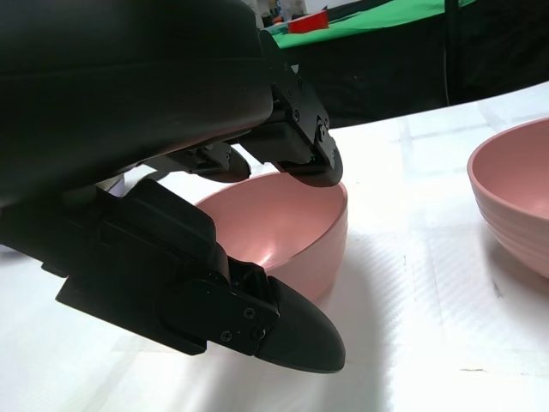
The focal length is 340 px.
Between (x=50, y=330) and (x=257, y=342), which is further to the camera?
(x=50, y=330)

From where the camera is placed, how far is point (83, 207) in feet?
0.251

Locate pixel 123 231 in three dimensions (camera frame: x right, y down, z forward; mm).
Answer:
(-36, 6, 79)

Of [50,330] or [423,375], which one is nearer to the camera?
[423,375]

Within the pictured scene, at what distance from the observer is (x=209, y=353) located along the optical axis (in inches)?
7.89

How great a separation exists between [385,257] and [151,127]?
0.642ft

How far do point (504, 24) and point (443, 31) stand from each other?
0.377 feet

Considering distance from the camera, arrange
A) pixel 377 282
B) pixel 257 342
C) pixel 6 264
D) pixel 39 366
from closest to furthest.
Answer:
pixel 257 342
pixel 377 282
pixel 39 366
pixel 6 264

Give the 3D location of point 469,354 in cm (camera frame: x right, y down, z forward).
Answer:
(8.7, 6.8, 15.4)

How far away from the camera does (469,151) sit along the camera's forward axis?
316 mm

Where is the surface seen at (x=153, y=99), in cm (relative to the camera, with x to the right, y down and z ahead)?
(-2.3, -1.9, 6.2)

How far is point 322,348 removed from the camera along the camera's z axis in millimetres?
102

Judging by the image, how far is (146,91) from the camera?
60 mm

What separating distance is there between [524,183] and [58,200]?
0.234 meters

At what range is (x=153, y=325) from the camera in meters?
0.083

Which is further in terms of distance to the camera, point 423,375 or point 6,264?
point 6,264

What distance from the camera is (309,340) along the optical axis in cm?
9.9

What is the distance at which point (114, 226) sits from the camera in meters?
0.078

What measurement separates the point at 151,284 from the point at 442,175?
279mm

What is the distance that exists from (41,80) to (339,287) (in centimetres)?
19.4

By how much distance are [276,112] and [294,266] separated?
0.071 m

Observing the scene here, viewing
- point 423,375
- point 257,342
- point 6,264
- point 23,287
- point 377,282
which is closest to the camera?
point 257,342

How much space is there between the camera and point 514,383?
138 millimetres
